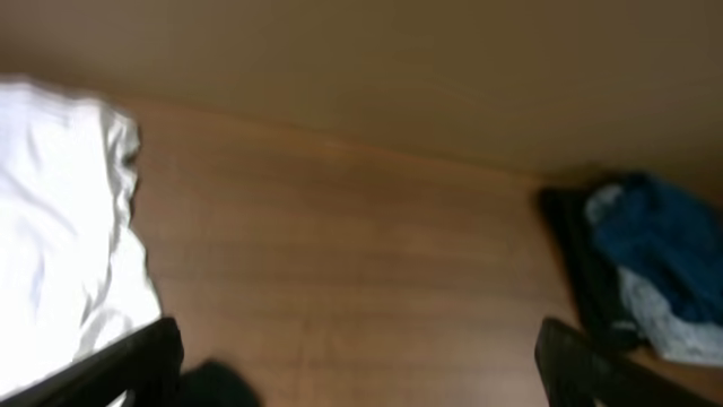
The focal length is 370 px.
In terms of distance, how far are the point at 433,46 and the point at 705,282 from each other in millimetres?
492

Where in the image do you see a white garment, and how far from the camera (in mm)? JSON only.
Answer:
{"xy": [57, 226], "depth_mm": 393}

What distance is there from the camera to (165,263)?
42.5 cm

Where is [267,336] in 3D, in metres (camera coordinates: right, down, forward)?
(-0.108, 0.151, 0.419)

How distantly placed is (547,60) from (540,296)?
1.097 feet

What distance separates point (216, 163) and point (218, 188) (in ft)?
0.129

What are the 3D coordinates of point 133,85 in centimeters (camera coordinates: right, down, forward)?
(-30.5, -16.0, 48.7)

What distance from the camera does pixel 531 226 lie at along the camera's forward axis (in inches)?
23.95

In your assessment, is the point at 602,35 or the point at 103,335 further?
the point at 602,35

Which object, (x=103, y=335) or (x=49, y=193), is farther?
(x=49, y=193)

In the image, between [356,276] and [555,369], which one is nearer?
[555,369]

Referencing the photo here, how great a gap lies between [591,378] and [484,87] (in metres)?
0.452

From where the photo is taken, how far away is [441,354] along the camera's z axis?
464 mm

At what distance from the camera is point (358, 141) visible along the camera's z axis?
0.587 m

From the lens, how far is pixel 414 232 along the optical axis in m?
0.539

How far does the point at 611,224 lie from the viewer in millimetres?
559

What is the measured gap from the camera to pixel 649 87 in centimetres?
45.8

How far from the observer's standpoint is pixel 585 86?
45.9cm
